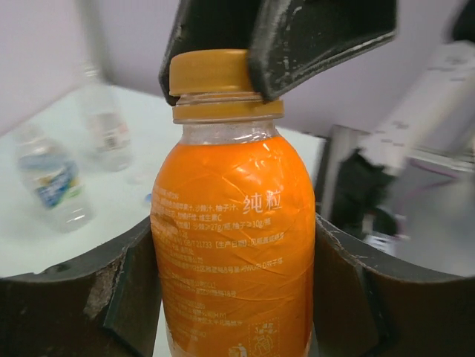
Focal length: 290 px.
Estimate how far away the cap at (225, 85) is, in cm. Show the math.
True size ≈ 2.2 cm
Edge pixels: (224, 49), (227, 119)
Apparent size = √((227 - 224)² + (119 - 49)²) = 70 px
Depth = focal length × true size / apparent size = 290 × 2.2 / 70 = 9.1 cm
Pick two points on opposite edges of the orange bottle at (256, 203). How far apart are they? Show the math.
True size ≈ 6.1 cm
Edge pixels: (152, 203), (314, 203)
Apparent size = 314 - 152 = 162 px
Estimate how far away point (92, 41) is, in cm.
83.6
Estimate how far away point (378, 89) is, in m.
0.69
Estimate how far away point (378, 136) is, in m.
0.45
